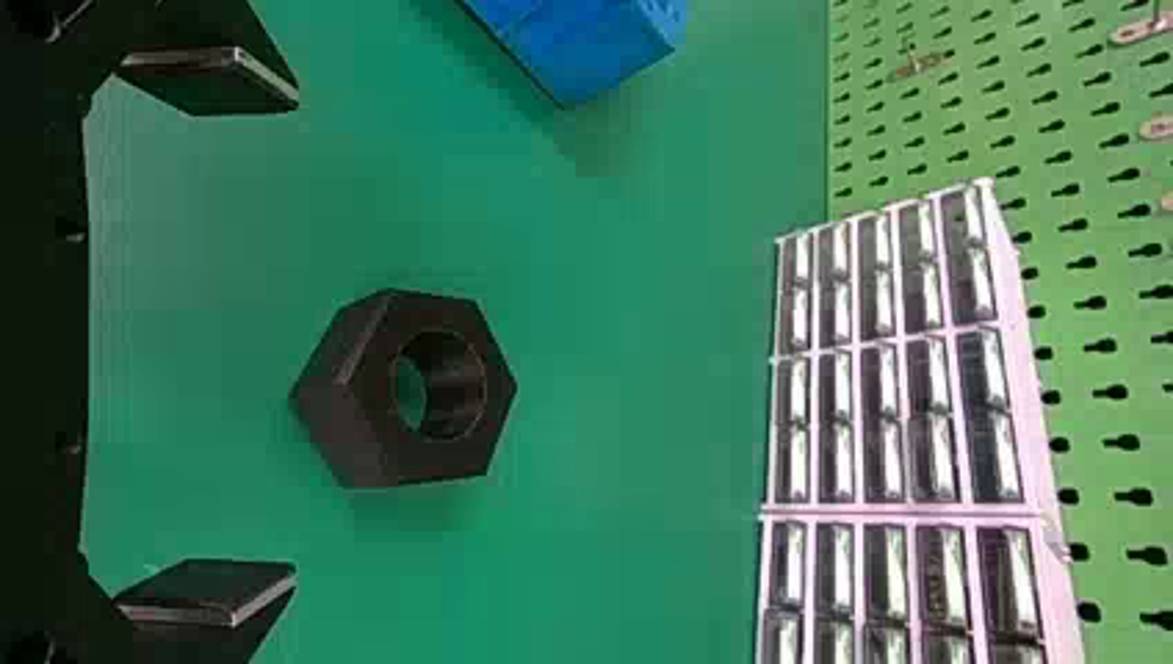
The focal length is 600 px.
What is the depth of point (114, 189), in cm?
23.1
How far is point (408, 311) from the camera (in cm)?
26.7
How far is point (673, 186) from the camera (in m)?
0.559
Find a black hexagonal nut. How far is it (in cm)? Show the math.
Position in the image: (402, 325)
Edges: (294, 399), (509, 374)
Apparent size = sqrt((509 - 294)^2 + (399 - 374)^2) = 216 px
Actual size: about 9.9 cm
Depth = focal length * actual size / apparent size = 600 * 9.9 / 216 = 27.5 cm
